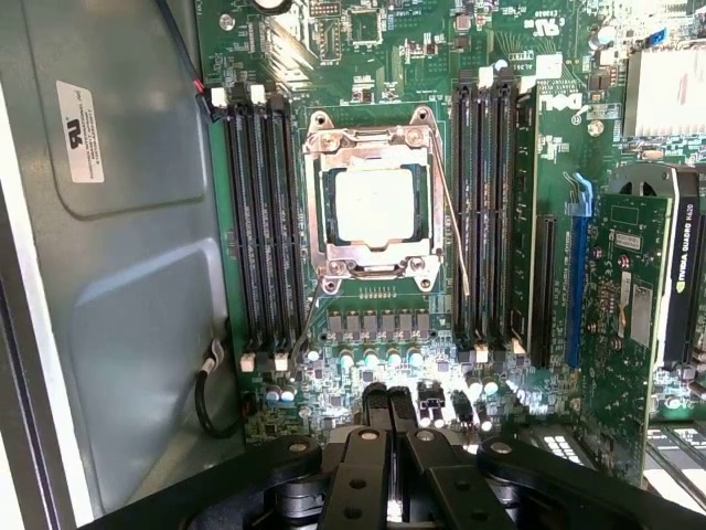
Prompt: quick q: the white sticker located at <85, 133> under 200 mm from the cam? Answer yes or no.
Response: Yes.

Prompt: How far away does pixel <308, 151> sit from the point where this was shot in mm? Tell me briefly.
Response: Depth: 239 mm.

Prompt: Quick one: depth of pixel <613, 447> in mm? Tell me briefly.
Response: Roughly 217 mm.

